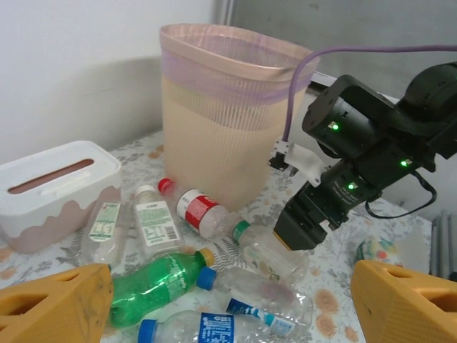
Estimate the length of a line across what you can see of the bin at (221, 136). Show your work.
Actual span ≈ 36.0 cm
Edges: (184, 187), (240, 28)
Span in pixels = √((240 − 184)² + (187 − 28)²) = 169 px
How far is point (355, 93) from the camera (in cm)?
26.3
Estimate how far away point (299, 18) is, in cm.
76.2
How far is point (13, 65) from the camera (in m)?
0.466
